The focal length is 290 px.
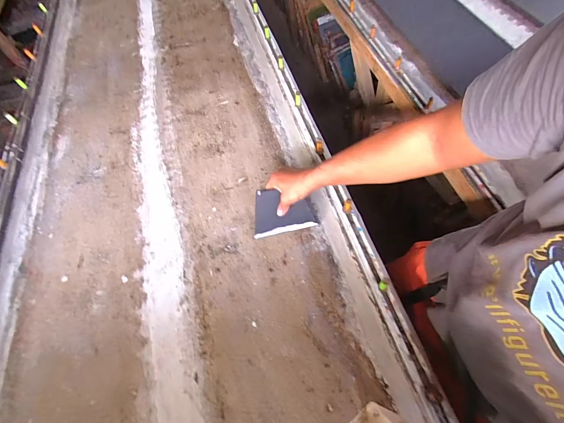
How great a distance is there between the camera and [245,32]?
1.083 meters

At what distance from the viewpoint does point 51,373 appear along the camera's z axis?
0.573 m

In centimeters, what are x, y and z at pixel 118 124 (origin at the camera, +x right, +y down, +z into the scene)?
(-51.2, -27.0, 91.5)

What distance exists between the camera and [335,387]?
0.528 metres

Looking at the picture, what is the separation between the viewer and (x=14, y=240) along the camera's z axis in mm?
735

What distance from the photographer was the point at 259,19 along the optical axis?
3.478 ft

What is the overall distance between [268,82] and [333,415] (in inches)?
35.38

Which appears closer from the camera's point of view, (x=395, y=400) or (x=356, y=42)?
(x=395, y=400)

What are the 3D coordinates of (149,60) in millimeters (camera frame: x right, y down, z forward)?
(-476, -545, 1056)

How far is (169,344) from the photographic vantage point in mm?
592

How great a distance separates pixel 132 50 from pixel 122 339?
101.3 centimetres

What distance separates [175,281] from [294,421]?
0.367 meters

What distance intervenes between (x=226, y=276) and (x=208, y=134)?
43.7 centimetres

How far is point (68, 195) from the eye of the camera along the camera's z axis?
0.799m

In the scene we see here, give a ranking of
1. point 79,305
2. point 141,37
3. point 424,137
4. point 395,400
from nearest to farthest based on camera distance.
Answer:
point 424,137 < point 395,400 < point 79,305 < point 141,37

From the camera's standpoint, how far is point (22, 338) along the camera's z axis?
613mm

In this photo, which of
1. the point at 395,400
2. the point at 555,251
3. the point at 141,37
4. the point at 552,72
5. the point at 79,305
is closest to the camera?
the point at 552,72

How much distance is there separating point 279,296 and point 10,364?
0.560 meters

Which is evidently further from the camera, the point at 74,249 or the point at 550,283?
the point at 74,249

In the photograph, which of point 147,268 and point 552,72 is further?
point 147,268

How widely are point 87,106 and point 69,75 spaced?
0.211 meters

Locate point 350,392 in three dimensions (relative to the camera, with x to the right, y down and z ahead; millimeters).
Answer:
(124, 325, 521)

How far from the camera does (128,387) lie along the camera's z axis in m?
0.556
